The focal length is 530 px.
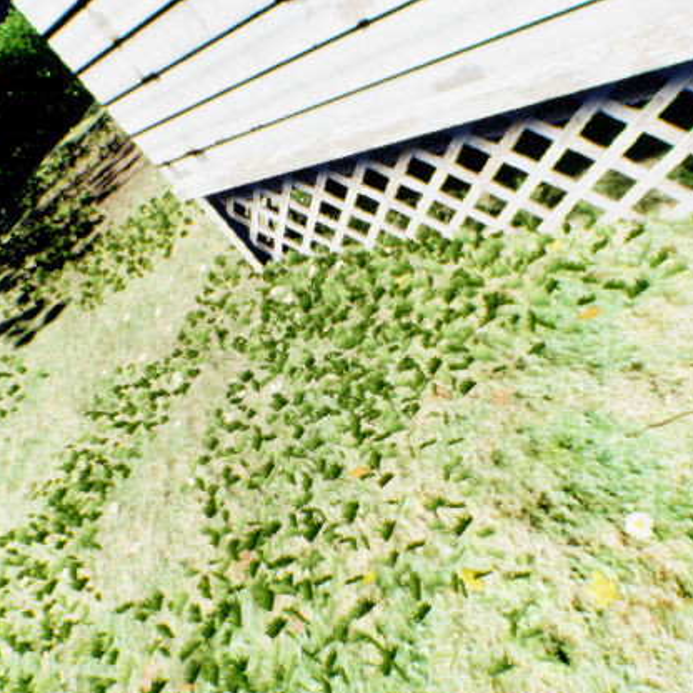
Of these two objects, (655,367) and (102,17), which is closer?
(655,367)

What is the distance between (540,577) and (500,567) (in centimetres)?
14

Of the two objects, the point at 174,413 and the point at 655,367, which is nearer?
the point at 655,367

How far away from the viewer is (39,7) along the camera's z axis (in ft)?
10.1

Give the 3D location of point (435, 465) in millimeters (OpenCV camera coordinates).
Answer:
(392, 549, 2401)

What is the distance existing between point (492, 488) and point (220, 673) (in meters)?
1.41

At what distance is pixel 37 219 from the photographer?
9.64 meters

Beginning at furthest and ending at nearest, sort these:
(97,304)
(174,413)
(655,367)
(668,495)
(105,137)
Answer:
(105,137)
(97,304)
(174,413)
(655,367)
(668,495)

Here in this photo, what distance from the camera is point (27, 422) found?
4.93 meters

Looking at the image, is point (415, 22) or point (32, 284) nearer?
point (415, 22)

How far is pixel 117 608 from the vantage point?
2.61 meters

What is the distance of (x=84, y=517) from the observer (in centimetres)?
337

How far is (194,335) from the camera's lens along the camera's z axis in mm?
4370

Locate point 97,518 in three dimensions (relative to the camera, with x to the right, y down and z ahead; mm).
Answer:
(-1693, 1175, 3382)

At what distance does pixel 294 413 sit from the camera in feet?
9.98

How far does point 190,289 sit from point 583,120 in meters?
3.52

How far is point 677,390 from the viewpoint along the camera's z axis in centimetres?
216

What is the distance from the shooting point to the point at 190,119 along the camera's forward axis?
333cm

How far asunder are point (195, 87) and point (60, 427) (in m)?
3.13

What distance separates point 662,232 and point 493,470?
1.43 meters

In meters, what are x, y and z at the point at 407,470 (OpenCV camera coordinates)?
(0.27, 0.59, 2.45)

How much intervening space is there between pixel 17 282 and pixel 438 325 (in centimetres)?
734

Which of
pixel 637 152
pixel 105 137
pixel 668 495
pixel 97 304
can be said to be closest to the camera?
pixel 668 495
